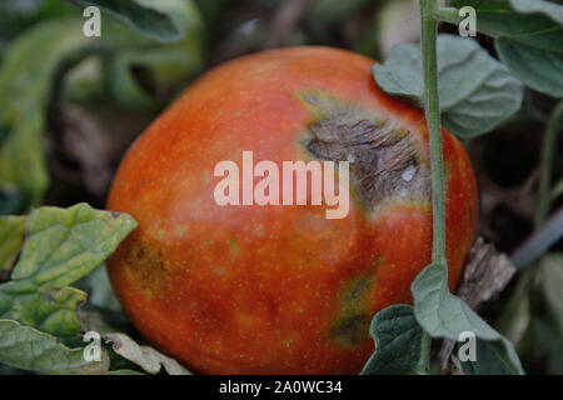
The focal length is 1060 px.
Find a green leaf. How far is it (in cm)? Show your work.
Location: (457, 84)
Edge pixels: (375, 64), (519, 105)
Size in pixels = √((519 − 375)² + (105 − 64)²) = 150 px
Physical size ≈ 3.1 cm
Depth = focal length × physical size ÷ size in pixels = 1060 × 3.1 ÷ 150 = 21.9 cm
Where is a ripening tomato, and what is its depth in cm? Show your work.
Location: (280, 248)
Edge pixels: (130, 315), (423, 123)
Size in pixels = √((423 − 130)² + (315 − 123)²) = 350 px
Physical size ≈ 6.5 cm
Depth = focal length × physical size ÷ size in pixels = 1060 × 6.5 ÷ 350 = 19.7 cm
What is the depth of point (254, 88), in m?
0.205
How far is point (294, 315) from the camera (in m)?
0.193
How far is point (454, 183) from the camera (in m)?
0.202
